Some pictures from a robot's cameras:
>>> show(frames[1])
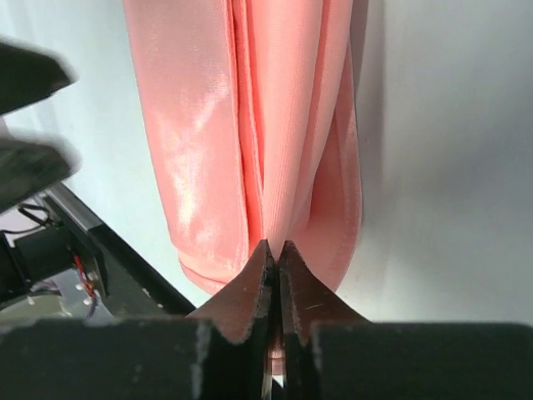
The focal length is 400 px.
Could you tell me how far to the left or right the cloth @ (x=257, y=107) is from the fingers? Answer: Close to 0.3 in left.
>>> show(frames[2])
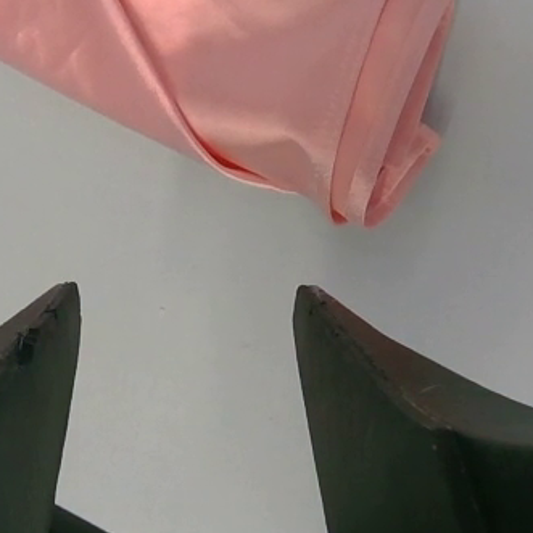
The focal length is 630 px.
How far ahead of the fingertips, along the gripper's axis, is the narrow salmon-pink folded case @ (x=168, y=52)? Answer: The narrow salmon-pink folded case @ (x=168, y=52): 5.9 in.
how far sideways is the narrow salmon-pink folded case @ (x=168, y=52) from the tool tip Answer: Best guess: 0.3 in left.
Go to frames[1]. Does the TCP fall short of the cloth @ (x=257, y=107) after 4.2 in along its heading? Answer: No.
